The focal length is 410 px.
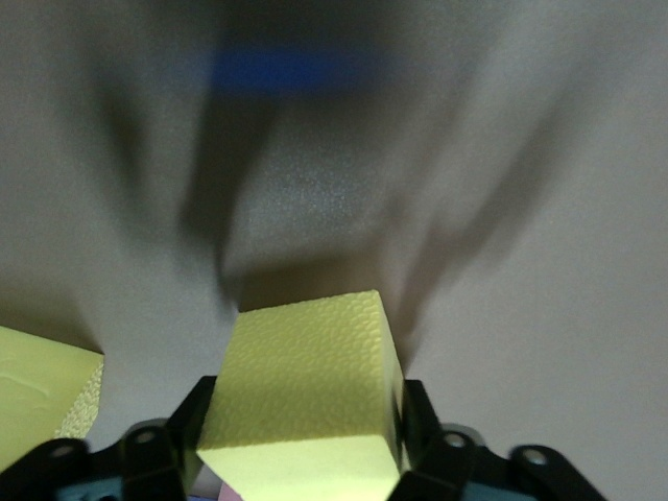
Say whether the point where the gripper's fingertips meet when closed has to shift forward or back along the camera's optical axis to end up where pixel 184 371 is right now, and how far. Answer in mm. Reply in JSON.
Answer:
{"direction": "forward", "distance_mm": 32}

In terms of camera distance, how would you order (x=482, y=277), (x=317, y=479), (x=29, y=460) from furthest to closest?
(x=482, y=277) → (x=317, y=479) → (x=29, y=460)

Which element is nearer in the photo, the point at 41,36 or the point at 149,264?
the point at 41,36

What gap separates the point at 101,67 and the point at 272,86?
4.7cm

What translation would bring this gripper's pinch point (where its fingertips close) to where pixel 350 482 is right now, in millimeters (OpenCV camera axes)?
(14, 10, -36)

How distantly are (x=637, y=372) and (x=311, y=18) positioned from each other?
197 mm

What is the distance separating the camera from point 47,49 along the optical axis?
0.355 feet

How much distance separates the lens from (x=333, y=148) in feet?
0.400

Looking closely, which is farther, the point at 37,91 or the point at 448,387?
the point at 448,387

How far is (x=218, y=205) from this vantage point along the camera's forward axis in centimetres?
13.6

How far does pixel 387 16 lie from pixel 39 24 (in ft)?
0.296

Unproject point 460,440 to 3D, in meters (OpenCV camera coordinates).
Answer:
(0.034, 0.051, 0.110)

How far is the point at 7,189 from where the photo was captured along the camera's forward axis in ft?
0.447

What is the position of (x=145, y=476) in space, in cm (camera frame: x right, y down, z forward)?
(-4.3, 5.0, 9.1)

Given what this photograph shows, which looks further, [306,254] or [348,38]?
[306,254]

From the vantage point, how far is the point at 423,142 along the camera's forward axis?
12.0 cm

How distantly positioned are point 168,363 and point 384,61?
164 millimetres

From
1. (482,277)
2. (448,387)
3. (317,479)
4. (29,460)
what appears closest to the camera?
(29,460)

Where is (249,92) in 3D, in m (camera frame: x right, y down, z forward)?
(-0.024, -0.046, 0.113)

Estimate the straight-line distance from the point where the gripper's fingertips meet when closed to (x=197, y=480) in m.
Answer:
0.167

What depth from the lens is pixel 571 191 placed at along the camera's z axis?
12.7 centimetres

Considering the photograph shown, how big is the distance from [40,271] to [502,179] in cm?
17.6

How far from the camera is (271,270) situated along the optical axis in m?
0.153

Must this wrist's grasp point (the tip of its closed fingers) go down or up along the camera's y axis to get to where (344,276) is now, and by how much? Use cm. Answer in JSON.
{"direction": "up", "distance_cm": 5.4}

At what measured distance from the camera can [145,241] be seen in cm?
14.7

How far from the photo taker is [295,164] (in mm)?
126
